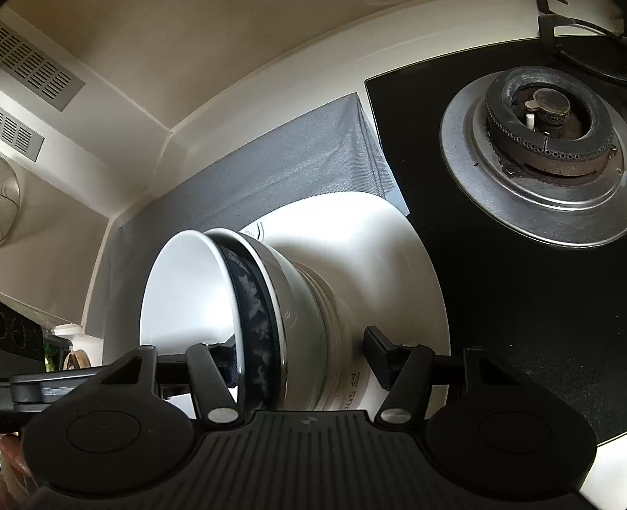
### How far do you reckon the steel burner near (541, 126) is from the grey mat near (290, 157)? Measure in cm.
Approx. 25.4 centimeters

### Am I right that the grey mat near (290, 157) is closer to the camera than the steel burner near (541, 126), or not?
Nope

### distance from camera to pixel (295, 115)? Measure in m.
Approx. 0.339 meters

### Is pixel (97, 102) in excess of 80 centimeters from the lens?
Nope

